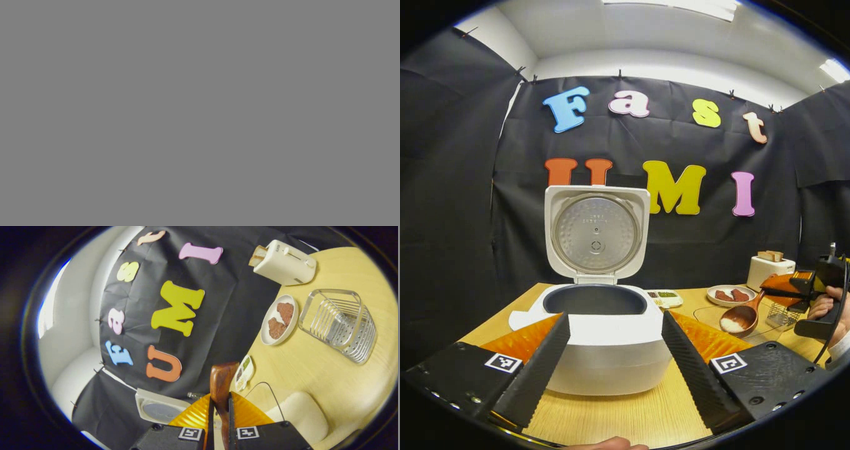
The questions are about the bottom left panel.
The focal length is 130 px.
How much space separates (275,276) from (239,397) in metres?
0.438

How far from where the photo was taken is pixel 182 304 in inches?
30.82

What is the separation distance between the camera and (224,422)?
102 mm

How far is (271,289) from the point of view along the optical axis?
60.3 centimetres

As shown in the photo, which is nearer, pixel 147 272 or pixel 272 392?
pixel 272 392

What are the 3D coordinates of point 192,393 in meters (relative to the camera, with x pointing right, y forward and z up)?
(-0.045, 0.572, -0.322)

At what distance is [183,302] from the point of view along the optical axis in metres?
0.777

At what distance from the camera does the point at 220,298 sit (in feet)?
2.359

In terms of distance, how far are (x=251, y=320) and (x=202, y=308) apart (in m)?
0.321

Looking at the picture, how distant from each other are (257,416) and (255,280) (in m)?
0.773

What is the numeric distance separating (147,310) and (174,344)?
0.350m

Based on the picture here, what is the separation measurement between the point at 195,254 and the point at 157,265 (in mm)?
287

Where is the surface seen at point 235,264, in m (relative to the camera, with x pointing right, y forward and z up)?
(0.195, 0.605, 0.522)

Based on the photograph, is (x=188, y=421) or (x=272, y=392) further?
(x=272, y=392)

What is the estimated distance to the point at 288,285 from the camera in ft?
1.222

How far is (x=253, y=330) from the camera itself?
0.727 m

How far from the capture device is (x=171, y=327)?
2.720ft

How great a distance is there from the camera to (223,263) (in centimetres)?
62.4

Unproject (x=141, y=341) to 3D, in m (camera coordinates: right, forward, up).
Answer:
(-0.437, 0.859, -0.027)

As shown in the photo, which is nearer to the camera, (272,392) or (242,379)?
(272,392)

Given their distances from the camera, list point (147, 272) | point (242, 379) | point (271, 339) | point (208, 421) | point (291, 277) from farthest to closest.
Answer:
1. point (147, 272)
2. point (242, 379)
3. point (271, 339)
4. point (291, 277)
5. point (208, 421)

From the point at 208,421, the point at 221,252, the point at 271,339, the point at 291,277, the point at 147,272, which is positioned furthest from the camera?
the point at 147,272

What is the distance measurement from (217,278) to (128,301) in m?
0.702
